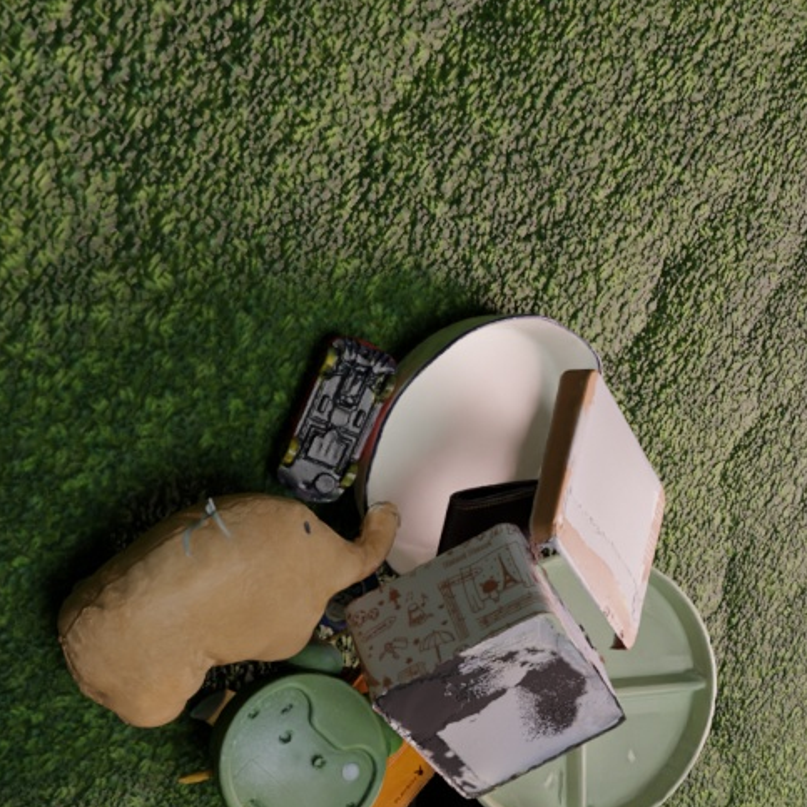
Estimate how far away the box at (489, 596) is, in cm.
101.3
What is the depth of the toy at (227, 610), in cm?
93.2
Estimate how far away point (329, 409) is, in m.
0.948
